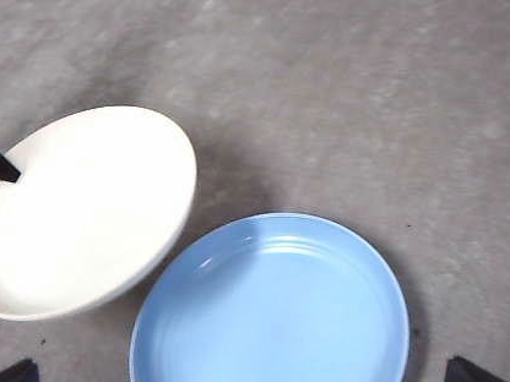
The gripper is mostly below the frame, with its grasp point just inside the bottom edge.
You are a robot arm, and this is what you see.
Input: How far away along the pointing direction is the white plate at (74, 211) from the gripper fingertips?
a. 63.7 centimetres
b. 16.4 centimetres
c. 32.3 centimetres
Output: c.
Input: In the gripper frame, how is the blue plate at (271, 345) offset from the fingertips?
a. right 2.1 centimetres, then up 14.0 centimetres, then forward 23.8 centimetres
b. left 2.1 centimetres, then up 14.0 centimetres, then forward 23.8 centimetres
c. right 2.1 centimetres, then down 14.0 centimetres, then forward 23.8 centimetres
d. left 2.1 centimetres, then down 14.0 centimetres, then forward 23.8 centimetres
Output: c.
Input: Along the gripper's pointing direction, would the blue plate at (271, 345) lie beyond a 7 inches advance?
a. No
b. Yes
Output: b.
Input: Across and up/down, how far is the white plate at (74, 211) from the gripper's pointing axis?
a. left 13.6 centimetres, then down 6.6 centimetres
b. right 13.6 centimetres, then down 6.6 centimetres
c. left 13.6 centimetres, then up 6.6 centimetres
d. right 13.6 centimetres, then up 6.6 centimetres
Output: a.
